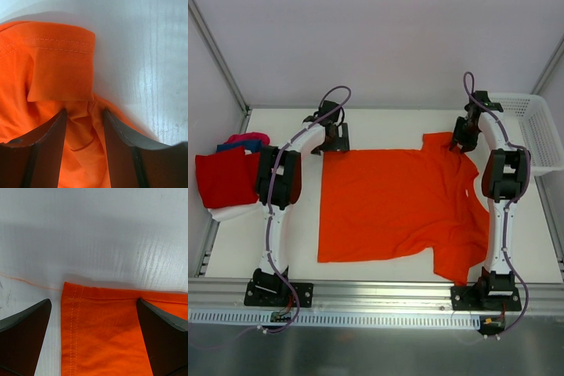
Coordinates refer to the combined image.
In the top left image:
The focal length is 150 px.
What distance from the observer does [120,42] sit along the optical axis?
0.120 meters

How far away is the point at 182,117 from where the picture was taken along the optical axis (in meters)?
0.147

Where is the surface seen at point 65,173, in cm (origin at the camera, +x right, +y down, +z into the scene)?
(-3.7, 10.2, 19.2)

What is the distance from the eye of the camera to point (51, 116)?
0.153 meters

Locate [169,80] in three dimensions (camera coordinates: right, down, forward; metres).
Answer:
(0.062, -0.011, 0.130)

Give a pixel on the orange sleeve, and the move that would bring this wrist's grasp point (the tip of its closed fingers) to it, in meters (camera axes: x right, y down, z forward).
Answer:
(57, 66), offset (-0.018, -0.041, -0.031)

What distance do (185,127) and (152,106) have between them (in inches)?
1.58

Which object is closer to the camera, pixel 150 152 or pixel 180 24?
pixel 150 152

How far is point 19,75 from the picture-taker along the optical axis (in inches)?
5.36

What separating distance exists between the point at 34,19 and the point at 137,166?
0.414ft

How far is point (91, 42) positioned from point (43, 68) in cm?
4.3

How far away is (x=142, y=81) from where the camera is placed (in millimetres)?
134

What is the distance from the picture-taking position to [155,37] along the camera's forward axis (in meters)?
0.115

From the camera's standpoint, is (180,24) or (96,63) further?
(96,63)

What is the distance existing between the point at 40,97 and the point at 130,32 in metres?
0.088

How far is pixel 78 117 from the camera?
14.1 cm

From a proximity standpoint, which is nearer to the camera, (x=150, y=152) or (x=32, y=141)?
(x=150, y=152)

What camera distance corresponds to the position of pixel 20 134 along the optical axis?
7.04 inches
